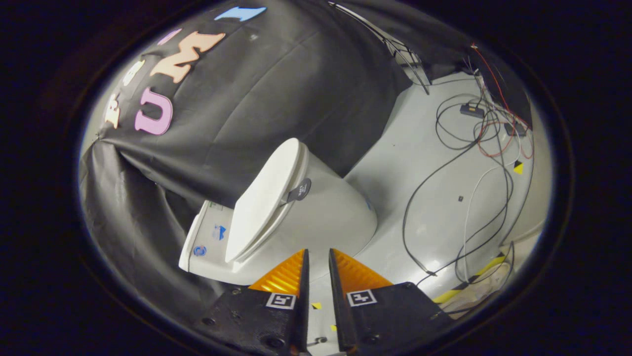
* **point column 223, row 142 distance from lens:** 57.7 cm
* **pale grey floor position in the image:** column 395, row 163
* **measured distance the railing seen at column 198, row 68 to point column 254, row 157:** Not found
